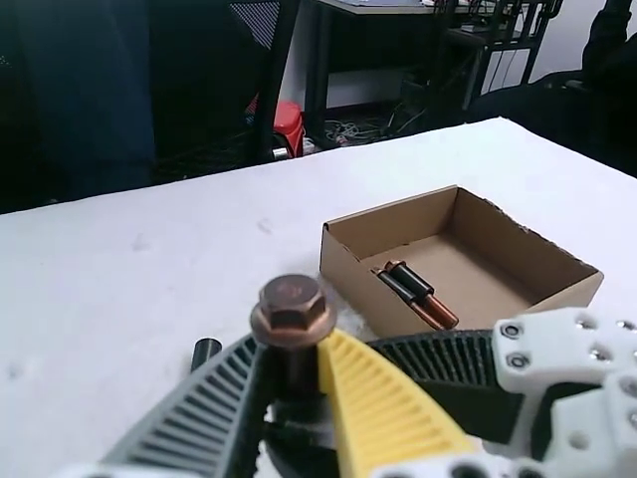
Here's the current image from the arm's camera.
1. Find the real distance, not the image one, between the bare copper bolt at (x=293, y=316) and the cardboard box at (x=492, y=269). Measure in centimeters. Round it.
31 cm.
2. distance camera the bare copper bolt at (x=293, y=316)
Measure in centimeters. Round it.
11 cm.
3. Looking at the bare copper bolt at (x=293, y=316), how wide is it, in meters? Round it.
0.02 m.
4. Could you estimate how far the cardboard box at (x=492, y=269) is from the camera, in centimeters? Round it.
38 cm.
